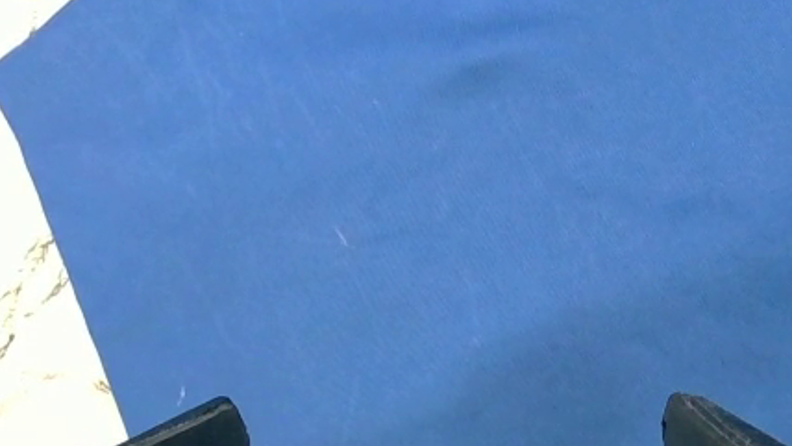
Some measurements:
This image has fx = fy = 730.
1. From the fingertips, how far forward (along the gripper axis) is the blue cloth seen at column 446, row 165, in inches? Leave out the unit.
5.2
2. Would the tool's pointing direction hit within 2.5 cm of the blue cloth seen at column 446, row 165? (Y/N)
N
